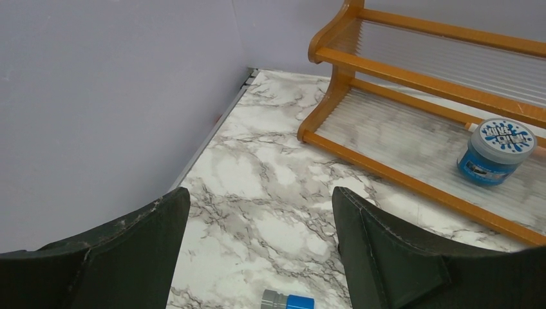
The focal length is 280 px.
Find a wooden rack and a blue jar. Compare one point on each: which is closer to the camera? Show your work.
Wooden rack: at (336, 43), depth ≈ 41.9 cm
Blue jar: at (501, 145), depth ≈ 34.3 cm
Depths: 34.3 < 41.9
Closer: blue jar
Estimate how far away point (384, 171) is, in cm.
41.5
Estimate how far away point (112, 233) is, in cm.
8.4
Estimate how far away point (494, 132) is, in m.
0.355
